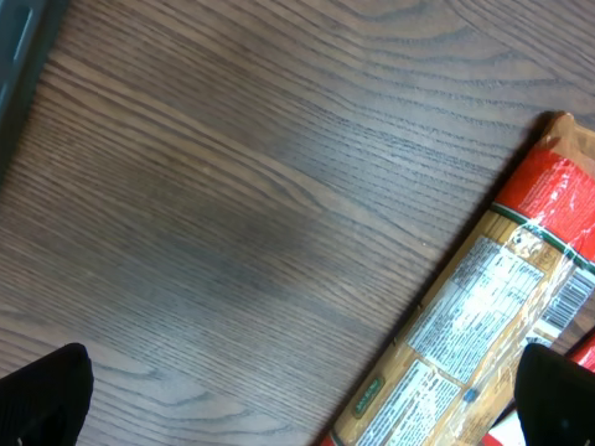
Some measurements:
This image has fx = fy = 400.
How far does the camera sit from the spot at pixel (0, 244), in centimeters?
25 cm.
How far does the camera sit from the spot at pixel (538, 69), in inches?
9 in.
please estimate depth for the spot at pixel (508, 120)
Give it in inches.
10 in.
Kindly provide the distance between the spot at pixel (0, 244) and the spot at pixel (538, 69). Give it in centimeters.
35 cm.
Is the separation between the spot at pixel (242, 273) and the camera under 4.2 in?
No.
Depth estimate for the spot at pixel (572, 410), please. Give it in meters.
0.07 m.
